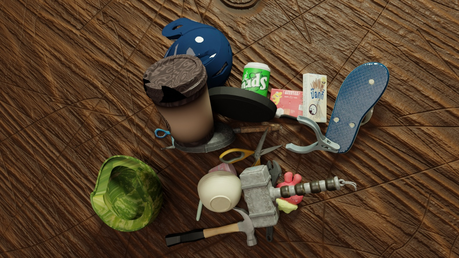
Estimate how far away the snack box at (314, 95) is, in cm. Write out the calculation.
Edges: (315, 73), (314, 121)
Physical size across the line of sight ≈ 15.0 cm
Apparent size = √((315 − 314)² + (121 − 73)²) = 48 px
Focal length ≈ 330 px
Distance from the camera = focal length × physical size / apparent size = 330 × 15.0 / 48 = 103.1 cm
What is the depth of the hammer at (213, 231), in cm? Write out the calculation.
Edges: (165, 236), (255, 235)
Physical size across the line of sight ≈ 30.8 cm
Apparent size = √((255 − 165)² + (236 − 235)²) = 90 px
Distance from the camera = focal length × physical size / apparent size = 330 × 30.8 / 90 = 112.9 cm
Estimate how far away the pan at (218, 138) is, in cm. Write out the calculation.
Edges: (166, 148), (280, 127)
Physical size across the line of sight ≈ 37.6 cm
Apparent size = √((280 − 166)² + (148 − 127)²) = 116 px
Distance from the camera = focal length × physical size / apparent size = 330 × 37.6 / 116 = 107.0 cm
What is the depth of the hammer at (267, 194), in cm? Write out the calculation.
Edges: (248, 212), (355, 183)
Physical size across the line of sight ≈ 32.7 cm
Apparent size = √((355 − 248)² + (212 − 183)²) = 111 px
Distance from the camera = focal length × physical size / apparent size = 330 × 32.7 / 111 = 97.2 cm
